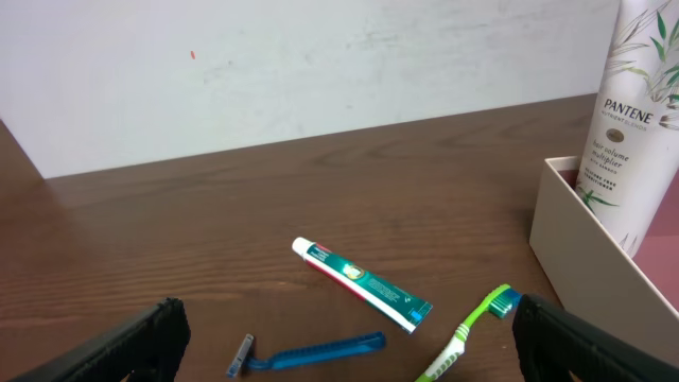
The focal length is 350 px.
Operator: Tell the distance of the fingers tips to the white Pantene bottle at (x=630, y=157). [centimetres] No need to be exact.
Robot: 22
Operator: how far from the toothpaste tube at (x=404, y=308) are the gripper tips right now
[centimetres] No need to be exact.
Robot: 20
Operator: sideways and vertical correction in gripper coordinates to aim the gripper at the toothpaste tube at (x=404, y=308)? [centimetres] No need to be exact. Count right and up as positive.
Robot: [5, -13]
